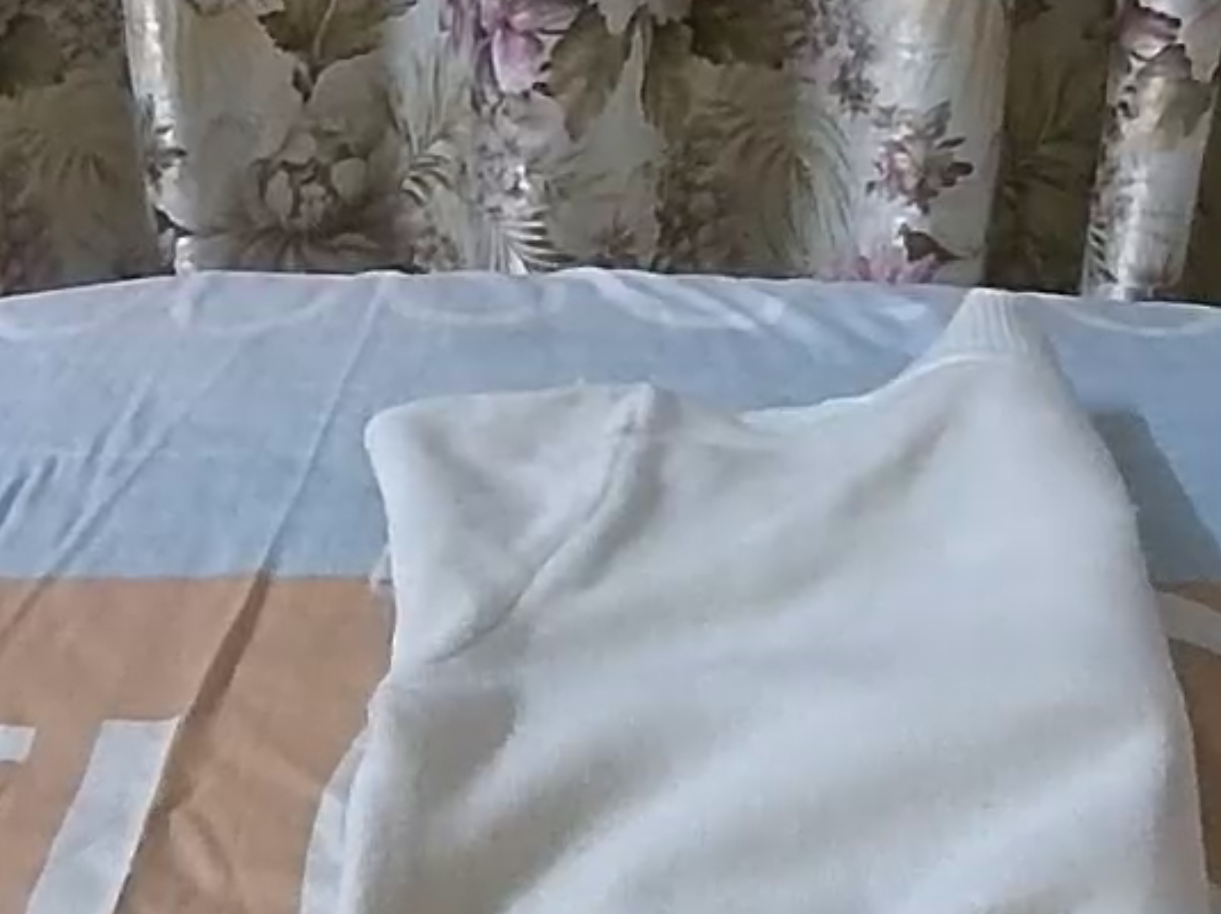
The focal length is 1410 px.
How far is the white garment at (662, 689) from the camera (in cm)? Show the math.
Physical size ≈ 18.2 cm
Endpoints: (379, 686), (1179, 697)
Size in pixels = √((1179 - 379)² + (697 - 686)²) = 800 px
Depth = focal length × physical size / size in pixels = 1410 × 18.2 / 800 = 32.1 cm
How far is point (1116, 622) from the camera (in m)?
0.334
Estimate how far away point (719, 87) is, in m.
0.792
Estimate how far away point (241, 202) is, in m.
0.814
